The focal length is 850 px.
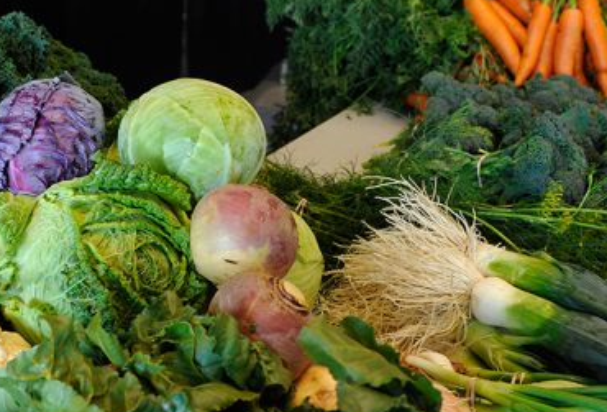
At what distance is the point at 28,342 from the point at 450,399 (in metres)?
0.54

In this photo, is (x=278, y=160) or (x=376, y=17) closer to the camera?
(x=278, y=160)

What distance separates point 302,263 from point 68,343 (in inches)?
16.9

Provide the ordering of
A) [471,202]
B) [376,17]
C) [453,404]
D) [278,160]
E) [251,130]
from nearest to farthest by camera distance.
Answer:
[453,404], [251,130], [471,202], [278,160], [376,17]

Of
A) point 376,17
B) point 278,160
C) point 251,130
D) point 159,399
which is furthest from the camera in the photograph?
point 376,17

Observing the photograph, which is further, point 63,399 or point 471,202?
point 471,202

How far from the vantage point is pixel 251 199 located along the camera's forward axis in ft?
3.64

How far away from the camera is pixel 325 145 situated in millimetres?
2256

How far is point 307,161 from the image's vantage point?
212 cm

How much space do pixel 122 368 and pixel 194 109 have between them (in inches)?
18.3

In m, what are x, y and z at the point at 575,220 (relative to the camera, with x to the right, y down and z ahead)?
(0.45, 0.03, 1.46)

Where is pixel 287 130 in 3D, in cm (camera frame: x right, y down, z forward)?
(-6, -27, 306)

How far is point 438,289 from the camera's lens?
4.38 feet

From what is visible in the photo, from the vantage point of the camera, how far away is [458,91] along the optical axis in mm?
1809

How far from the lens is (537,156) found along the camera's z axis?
1516mm

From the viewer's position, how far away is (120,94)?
1610 millimetres

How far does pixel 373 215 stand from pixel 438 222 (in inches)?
7.9

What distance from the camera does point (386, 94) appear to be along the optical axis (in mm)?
2562

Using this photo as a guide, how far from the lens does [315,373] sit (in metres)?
0.96

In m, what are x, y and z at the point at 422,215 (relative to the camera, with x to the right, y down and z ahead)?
(0.20, 0.02, 1.45)

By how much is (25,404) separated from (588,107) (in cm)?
137

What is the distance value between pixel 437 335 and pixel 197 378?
1.77 feet

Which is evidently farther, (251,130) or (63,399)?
(251,130)
